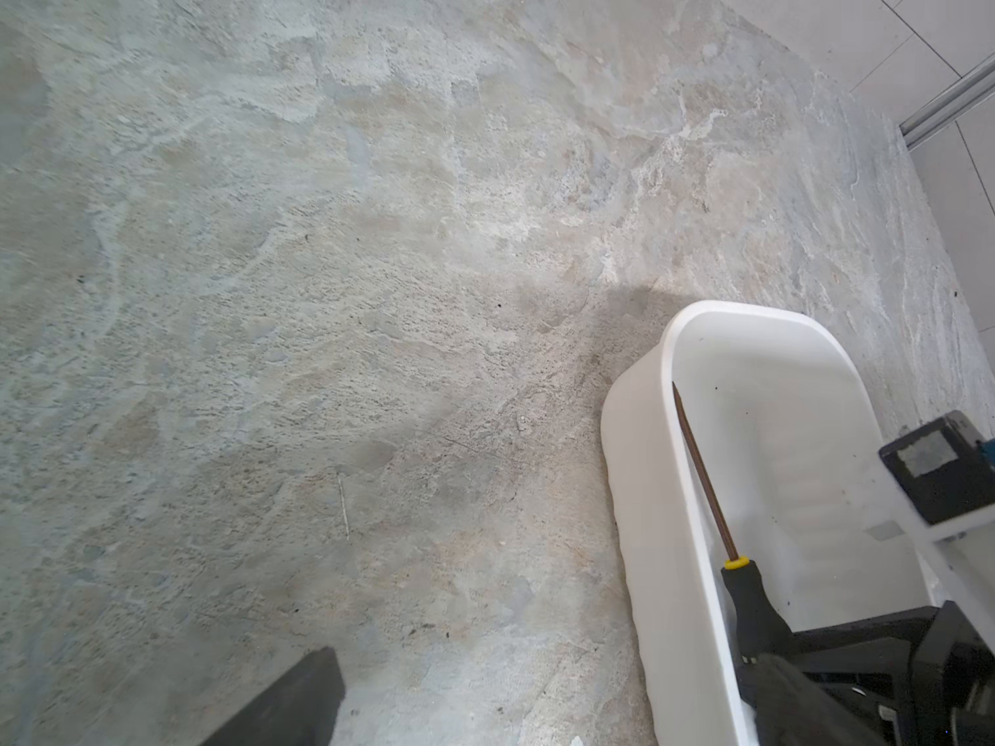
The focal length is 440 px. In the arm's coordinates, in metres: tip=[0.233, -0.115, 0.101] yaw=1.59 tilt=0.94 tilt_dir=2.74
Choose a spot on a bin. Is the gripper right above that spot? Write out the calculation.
Bin: at (643, 491)
Going straight down, the gripper lands at: (438, 616)
Gap right in the picture ≈ 0.078 m
Gap up in the picture ≈ 0.048 m
Picture right, in the arm's axes = (cos(yaw), sin(yaw)) = (cos(1.59), sin(1.59)) = (-0.019, 1.000)
Picture up, in the arm's axes = (-sin(yaw), cos(yaw)) = (-1.000, -0.019)
Move = gap right · picture right + gap up · picture up = 0.078 · (-0.019, 1.000) + 0.048 · (-1.000, -0.019) = (-0.049, 0.077) m
New position = tip + move = (0.233, -0.115) + (-0.049, 0.077) = (0.184, -0.038) m
Length of the move = √((-0.049)² + 0.077²) = 0.091 m
Lined up (within 0.02 m)? 0.091 ≥ 0.02, so no
